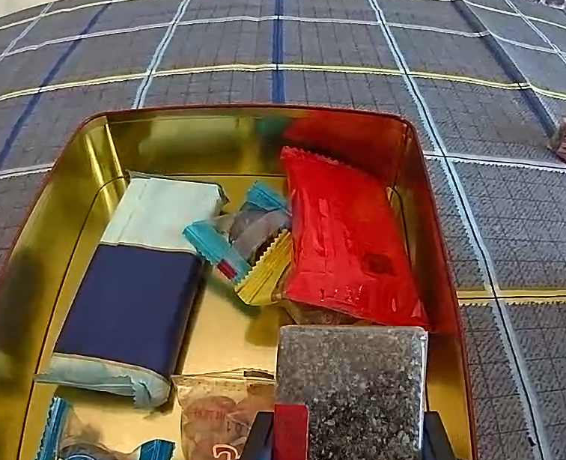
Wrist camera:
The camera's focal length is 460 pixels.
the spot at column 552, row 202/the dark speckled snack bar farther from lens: spot at column 552, row 202
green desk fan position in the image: No green desk fan in this image.
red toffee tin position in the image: column 350, row 236
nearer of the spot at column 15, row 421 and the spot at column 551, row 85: spot at column 15, row 421
